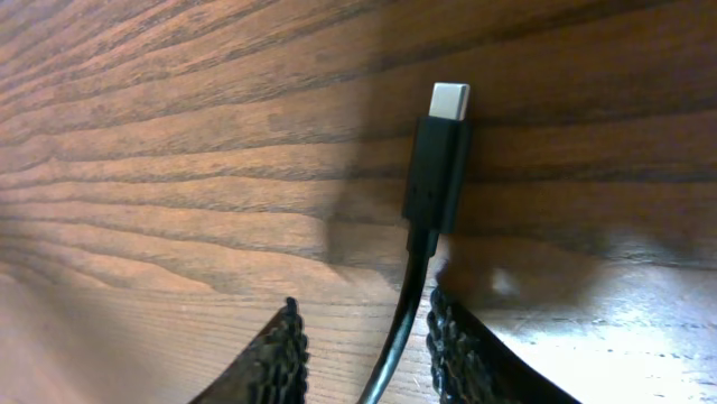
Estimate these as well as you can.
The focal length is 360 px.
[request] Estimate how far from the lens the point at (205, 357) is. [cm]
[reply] I'd estimate 17.3 cm.
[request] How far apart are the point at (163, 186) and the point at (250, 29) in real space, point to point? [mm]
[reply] 73 mm or so.
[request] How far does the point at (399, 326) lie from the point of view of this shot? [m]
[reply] Its depth is about 0.092 m.
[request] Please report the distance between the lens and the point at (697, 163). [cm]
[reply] Depth: 6.2 cm.
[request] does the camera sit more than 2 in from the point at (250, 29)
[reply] Yes.
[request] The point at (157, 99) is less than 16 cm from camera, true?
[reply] Yes.
